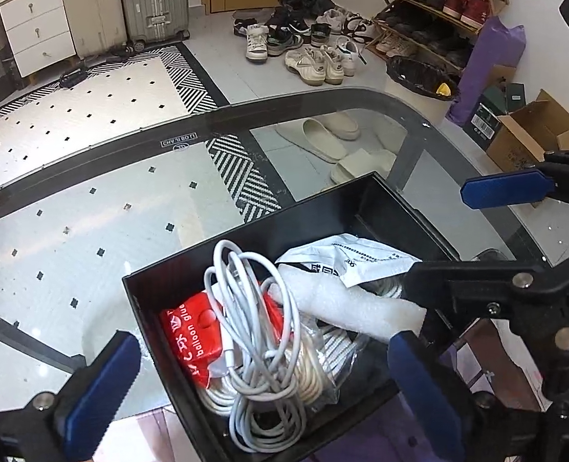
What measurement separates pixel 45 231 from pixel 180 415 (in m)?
0.792

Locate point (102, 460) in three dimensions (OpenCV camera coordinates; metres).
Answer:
(-0.117, 0.150, 0.139)

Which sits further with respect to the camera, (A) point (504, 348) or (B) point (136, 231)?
(B) point (136, 231)

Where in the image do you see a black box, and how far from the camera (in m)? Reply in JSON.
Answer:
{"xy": [293, 222], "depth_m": 0.195}

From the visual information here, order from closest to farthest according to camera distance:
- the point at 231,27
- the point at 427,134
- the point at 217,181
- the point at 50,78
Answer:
the point at 427,134 < the point at 217,181 < the point at 50,78 < the point at 231,27

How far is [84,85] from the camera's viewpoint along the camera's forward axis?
3.844ft

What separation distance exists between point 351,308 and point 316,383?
0.154 feet

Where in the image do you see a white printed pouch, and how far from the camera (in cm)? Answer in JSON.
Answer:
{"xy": [349, 253], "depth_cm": 19.6}

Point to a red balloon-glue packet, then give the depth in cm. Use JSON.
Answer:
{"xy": [185, 340], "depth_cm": 15.8}

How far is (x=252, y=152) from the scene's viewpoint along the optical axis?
884mm

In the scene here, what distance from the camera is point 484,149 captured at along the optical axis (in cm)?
116.4

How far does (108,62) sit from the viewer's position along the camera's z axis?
1.307m

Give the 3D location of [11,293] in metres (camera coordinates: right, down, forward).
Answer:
(-0.659, 0.145, 0.536)

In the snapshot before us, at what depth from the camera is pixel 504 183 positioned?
149 mm

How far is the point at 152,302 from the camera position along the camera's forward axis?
16.4 centimetres

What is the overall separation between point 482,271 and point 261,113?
1.129 ft

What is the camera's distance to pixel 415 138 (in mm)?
415

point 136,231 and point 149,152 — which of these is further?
point 136,231

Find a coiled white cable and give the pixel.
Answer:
[262,365]

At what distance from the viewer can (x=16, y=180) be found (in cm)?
26.7

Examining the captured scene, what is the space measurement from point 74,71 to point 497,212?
1785 mm
